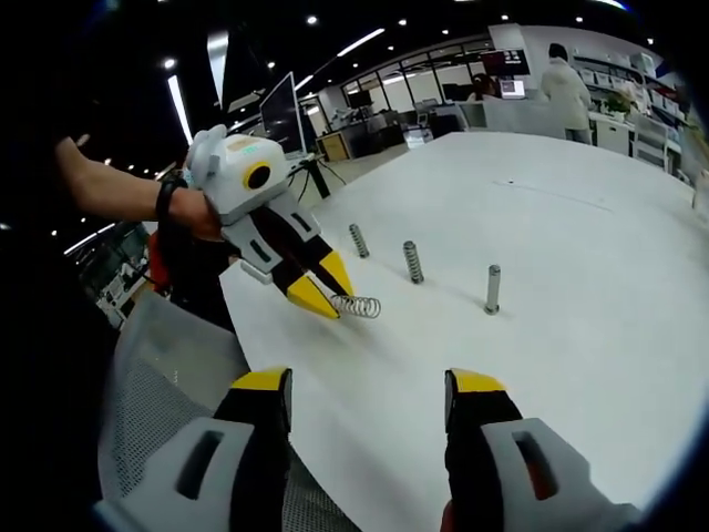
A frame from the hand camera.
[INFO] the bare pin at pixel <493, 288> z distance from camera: 7.9 inches
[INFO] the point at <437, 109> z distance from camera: 152.8 inches
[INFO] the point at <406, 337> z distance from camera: 9.5 inches
